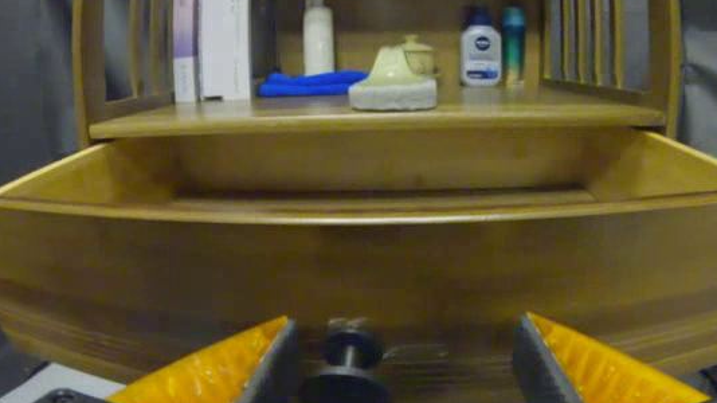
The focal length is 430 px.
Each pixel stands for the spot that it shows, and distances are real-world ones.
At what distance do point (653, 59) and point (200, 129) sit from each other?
0.408m

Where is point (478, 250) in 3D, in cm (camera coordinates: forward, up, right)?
(14.0, -1.9, 4.0)

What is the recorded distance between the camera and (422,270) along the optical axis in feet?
0.475

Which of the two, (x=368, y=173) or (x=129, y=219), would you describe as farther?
(x=368, y=173)

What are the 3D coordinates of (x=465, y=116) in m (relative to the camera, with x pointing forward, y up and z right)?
(0.320, 0.075, 0.082)

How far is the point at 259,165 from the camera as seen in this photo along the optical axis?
431 millimetres

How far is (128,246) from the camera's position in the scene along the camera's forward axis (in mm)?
154

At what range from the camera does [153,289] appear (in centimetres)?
16.0

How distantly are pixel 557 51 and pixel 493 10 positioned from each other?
0.426 feet

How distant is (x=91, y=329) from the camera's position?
176 millimetres

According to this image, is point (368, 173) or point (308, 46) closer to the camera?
point (368, 173)

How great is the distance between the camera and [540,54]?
23.84 inches

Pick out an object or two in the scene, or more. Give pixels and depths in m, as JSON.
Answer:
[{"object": "blue cloth", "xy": [309, 83], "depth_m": 0.517}, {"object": "drawer", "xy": [379, 270], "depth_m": 0.146}, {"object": "white pump bottle", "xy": [317, 26], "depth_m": 0.577}]

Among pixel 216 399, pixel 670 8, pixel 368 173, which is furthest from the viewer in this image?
pixel 368 173

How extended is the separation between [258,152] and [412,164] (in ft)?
0.508

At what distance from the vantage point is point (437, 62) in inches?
24.90

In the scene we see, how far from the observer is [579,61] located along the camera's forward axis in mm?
472

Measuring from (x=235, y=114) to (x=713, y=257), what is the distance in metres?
0.365
